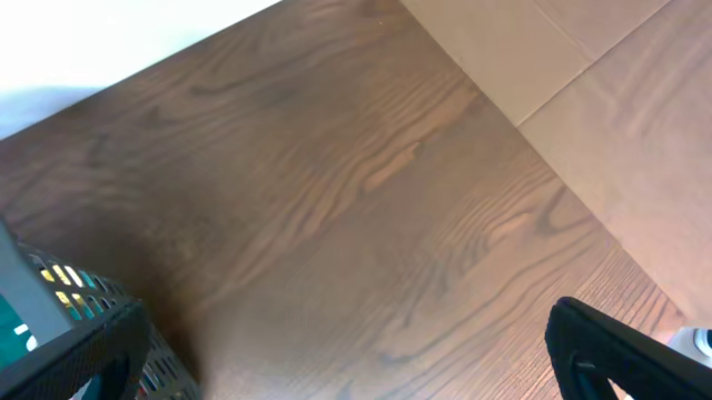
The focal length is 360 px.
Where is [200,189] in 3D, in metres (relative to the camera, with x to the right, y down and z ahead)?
(-0.212, -0.013, 0.502)

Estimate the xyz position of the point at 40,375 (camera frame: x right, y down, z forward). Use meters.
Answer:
(-0.052, 0.030, 0.060)

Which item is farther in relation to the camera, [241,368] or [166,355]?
[241,368]

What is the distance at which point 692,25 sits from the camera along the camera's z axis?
34.9cm

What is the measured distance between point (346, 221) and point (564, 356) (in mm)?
434

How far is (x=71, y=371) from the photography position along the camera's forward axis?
0.067 metres

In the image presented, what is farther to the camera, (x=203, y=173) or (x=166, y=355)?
(x=203, y=173)

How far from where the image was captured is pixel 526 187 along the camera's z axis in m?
0.575

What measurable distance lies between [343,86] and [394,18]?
17.0cm

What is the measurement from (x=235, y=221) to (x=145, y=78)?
26.1 centimetres

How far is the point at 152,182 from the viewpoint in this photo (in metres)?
0.495

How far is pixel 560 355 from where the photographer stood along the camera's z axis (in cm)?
9.1

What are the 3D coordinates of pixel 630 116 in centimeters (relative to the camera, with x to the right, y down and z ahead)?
(34.3, -10.2, 44.1)

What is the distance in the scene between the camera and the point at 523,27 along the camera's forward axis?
485mm

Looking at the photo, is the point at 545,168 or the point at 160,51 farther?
the point at 545,168

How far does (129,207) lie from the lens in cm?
48.2

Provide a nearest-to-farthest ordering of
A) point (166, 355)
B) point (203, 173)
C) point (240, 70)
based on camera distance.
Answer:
point (166, 355), point (203, 173), point (240, 70)

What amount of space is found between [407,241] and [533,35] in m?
0.329

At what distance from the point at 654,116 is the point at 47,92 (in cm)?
75.9

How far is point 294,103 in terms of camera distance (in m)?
0.558

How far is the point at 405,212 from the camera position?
534 mm

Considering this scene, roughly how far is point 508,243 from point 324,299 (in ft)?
0.947

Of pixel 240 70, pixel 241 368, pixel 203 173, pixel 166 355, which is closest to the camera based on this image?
pixel 166 355
